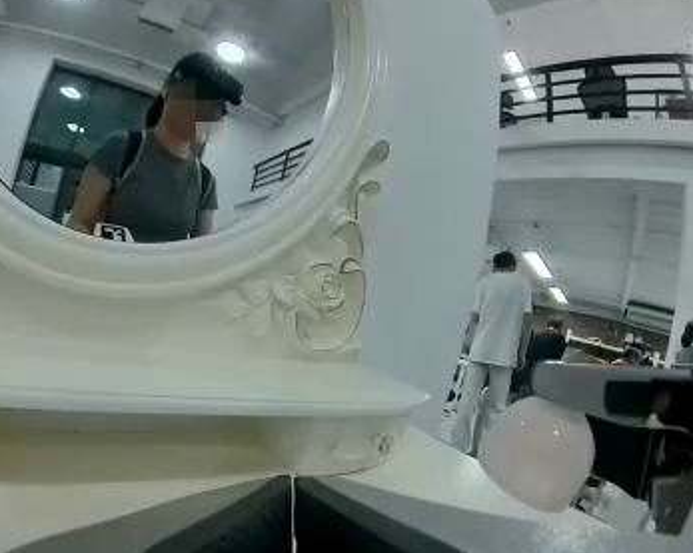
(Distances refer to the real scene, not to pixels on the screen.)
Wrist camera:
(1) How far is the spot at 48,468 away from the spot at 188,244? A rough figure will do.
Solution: 23 centimetres
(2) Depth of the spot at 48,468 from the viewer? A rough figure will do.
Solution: 13 centimetres
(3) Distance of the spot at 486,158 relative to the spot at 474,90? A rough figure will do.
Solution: 17 centimetres
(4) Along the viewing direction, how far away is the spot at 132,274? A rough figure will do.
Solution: 22 centimetres
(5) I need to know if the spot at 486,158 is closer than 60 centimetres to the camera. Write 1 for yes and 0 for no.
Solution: 0
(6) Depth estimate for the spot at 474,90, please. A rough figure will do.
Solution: 72 centimetres
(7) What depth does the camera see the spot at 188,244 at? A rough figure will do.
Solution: 26 centimetres
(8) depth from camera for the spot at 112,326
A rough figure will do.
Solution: 22 centimetres
